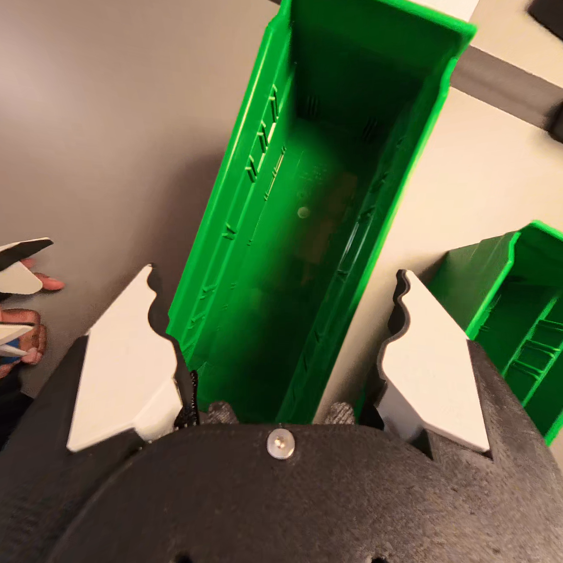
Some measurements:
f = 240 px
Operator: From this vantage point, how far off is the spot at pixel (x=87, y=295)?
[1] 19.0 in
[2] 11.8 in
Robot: 2
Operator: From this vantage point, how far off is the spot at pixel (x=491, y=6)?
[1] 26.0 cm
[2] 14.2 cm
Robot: 1
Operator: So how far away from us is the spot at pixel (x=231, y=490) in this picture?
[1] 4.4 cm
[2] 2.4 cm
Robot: 1
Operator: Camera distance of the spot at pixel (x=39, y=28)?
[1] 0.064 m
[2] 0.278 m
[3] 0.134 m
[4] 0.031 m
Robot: 2
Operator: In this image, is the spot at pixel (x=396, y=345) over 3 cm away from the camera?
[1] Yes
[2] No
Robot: 1
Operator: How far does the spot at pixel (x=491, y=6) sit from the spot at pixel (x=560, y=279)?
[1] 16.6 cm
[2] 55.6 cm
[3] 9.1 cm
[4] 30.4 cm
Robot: 4
